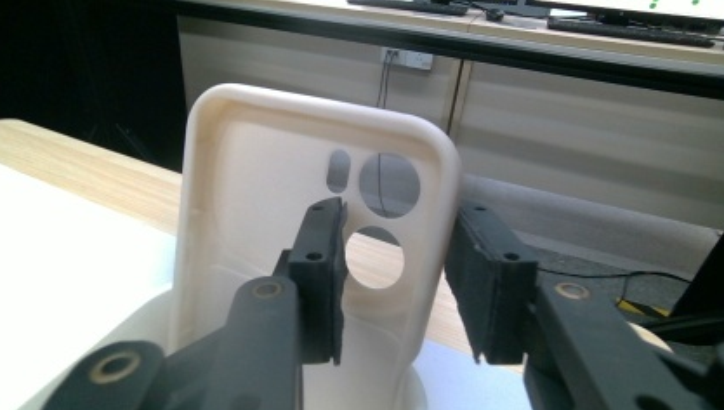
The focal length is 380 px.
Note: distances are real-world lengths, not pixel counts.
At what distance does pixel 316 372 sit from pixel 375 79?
1.279 metres

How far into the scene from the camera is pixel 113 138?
4.596 feet

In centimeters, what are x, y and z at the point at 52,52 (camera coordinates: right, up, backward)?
(-101.2, 49.8, -123.0)

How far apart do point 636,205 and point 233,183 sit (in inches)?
54.77

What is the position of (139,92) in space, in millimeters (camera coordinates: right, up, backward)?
(-755, 381, -1277)

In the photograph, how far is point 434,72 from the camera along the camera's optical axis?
121.8cm

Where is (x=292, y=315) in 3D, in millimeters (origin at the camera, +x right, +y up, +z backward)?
(-11, -18, -61)

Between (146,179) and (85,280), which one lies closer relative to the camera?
(85,280)

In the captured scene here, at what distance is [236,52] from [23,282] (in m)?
1.394

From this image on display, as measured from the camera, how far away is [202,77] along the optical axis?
1.581 meters

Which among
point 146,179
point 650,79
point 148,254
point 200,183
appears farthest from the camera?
point 650,79

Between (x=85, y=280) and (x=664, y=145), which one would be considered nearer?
(x=85, y=280)

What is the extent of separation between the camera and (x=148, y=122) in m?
1.333

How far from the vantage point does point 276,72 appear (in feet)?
4.696

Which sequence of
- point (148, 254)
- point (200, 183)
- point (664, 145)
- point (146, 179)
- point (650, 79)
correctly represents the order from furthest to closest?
1. point (664, 145)
2. point (650, 79)
3. point (146, 179)
4. point (148, 254)
5. point (200, 183)

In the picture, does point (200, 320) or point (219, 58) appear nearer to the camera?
point (200, 320)

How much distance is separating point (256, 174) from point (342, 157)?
0.101ft

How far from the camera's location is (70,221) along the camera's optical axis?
1.004ft

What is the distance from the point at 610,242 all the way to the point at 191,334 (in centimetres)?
155.5

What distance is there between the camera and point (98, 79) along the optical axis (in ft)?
4.165

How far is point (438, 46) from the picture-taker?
2.715 feet

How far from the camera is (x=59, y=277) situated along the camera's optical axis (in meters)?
0.254

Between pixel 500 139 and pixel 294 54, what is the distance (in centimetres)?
78.9
